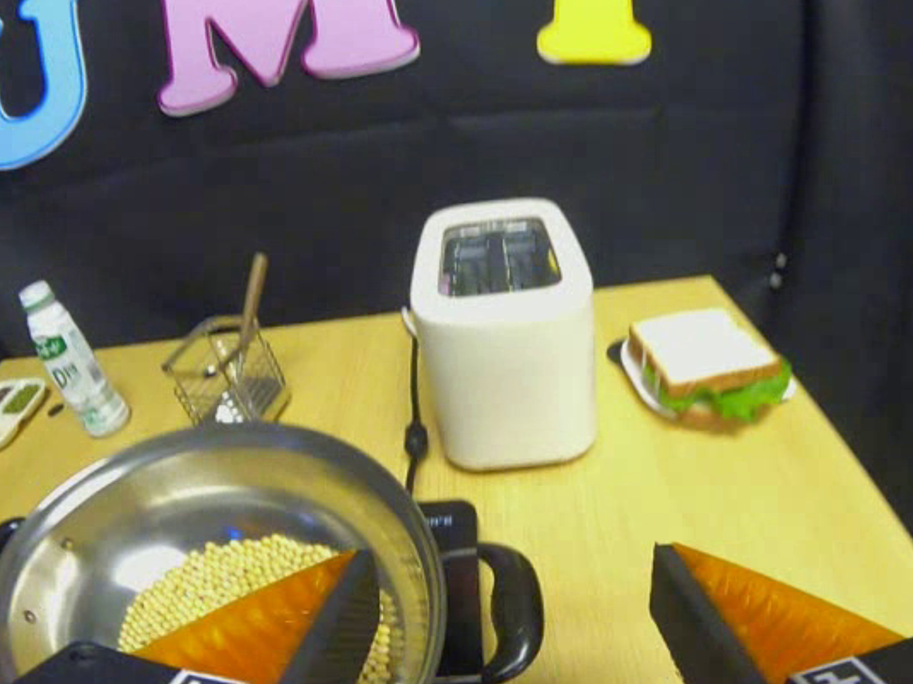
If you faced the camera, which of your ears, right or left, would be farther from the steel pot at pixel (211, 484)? left
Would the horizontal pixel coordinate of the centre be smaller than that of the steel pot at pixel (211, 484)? no
